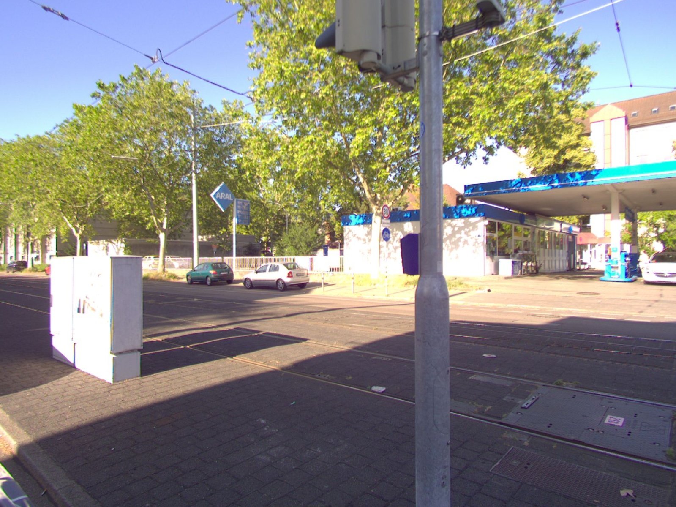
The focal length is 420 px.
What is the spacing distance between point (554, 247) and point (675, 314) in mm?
25592

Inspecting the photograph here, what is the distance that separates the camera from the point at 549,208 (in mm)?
29801

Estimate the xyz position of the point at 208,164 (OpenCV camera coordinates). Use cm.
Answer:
(-1021, -676, 3267)

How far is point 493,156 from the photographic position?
19.3 metres

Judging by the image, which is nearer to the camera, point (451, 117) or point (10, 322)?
point (451, 117)

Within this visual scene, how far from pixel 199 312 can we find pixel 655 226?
4500cm

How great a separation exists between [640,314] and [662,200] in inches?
759

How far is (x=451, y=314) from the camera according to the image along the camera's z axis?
10.9 metres

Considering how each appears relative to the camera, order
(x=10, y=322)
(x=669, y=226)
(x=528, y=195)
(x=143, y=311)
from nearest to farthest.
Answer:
(x=143, y=311)
(x=10, y=322)
(x=528, y=195)
(x=669, y=226)

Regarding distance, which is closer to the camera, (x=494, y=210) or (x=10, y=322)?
(x=10, y=322)

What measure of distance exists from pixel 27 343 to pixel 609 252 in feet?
189

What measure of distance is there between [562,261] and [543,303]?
2671cm

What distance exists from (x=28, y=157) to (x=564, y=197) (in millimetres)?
47412

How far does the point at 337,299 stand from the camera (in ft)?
53.0

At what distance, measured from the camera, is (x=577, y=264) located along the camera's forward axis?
42.4m

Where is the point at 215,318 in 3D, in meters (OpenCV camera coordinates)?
(-2.84, 1.46, 9.60)

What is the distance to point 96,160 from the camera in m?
29.2

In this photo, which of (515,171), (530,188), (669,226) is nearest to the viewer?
(530,188)

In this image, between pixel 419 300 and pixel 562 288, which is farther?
pixel 562 288

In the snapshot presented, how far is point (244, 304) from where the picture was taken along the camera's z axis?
509 inches

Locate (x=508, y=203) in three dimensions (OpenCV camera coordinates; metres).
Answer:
(10.36, -3.01, 26.28)

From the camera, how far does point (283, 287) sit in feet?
69.2

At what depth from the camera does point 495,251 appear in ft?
81.2
